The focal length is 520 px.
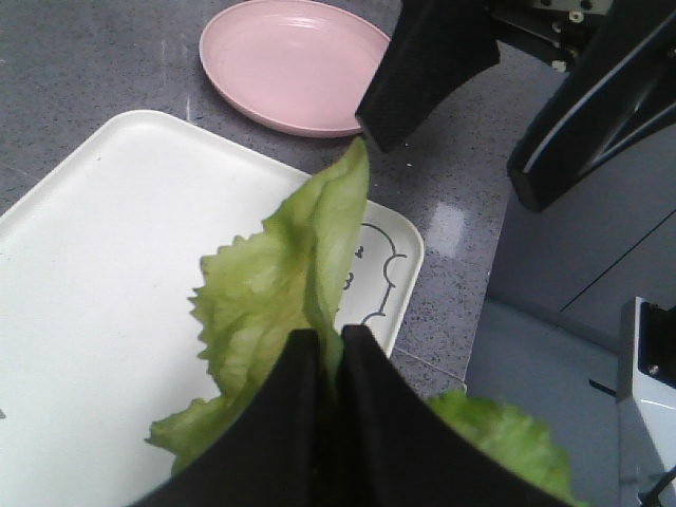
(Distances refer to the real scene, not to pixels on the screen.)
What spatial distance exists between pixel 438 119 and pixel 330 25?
154 millimetres

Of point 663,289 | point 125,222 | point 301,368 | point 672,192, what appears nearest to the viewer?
point 301,368

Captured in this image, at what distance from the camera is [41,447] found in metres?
0.281

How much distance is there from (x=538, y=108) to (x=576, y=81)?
45.8 centimetres

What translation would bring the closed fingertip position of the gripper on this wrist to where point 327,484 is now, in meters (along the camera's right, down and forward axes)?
(0.000, 0.017, -0.022)

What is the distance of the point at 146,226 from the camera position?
0.376 metres

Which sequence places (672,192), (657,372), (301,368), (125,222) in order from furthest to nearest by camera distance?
(672,192) → (657,372) → (125,222) → (301,368)

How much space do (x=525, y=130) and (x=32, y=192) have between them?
0.445 meters

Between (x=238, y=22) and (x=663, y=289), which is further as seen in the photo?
(x=663, y=289)

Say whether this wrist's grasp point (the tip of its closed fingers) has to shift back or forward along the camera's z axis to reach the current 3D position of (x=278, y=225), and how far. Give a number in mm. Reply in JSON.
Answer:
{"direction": "forward", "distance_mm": 24}

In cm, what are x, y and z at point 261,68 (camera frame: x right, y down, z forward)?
(-6.1, -15.7, 50.3)

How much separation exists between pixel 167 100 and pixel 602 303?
114.5 cm

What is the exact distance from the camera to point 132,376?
1.024ft

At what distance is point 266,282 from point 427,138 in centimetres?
38.6

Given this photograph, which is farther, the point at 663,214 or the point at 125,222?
the point at 663,214

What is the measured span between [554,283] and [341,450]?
1.279 meters

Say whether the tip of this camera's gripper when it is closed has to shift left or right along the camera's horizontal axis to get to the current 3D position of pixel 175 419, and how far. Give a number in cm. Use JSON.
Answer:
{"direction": "left", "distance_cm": 4.3}

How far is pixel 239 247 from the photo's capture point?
5.78 inches

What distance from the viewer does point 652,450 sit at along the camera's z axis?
1.335 feet

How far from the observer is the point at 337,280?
0.122 m

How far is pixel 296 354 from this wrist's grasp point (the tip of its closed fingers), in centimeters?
2.2

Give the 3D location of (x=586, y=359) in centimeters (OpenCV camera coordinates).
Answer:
(66.8, 32.5, 134.3)

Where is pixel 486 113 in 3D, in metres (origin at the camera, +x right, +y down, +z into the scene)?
(0.166, -0.122, 0.538)

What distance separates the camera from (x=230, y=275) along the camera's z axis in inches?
5.78

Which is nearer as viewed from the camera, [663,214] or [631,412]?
[631,412]

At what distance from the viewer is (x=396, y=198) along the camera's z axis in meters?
0.443

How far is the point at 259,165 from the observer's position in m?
0.424
